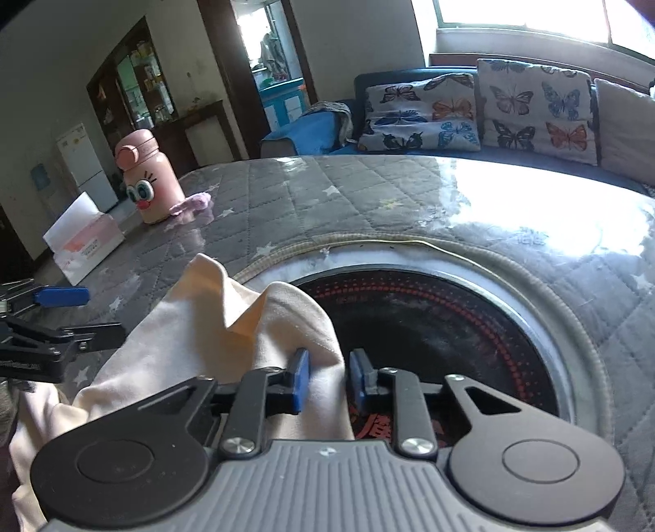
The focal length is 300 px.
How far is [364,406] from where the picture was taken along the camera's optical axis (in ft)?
0.30

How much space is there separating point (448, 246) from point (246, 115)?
2674mm

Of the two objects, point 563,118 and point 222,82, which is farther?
point 222,82

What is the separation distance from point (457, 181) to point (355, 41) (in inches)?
69.84

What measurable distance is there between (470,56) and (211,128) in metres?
2.27

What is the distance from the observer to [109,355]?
0.740ft

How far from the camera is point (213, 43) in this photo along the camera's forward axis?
1.80 meters

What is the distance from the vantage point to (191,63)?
2.02 metres

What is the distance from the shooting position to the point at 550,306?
163mm

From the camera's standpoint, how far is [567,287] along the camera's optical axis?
16.9cm

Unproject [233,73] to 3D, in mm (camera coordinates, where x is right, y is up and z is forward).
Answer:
(-804, 1792, 2037)

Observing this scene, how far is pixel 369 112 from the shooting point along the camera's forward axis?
147.7 cm

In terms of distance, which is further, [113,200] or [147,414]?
[113,200]

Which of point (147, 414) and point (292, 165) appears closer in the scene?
point (147, 414)

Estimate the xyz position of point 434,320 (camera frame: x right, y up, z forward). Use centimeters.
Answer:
(6.8, -2.3, 18.6)

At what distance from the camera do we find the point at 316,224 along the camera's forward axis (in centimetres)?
30.3

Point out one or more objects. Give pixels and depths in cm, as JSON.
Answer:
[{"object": "garment", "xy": [193, 327], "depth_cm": 22.3}, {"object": "black hob", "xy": [430, 327], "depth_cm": 18.2}]

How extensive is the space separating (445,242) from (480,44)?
2279 mm
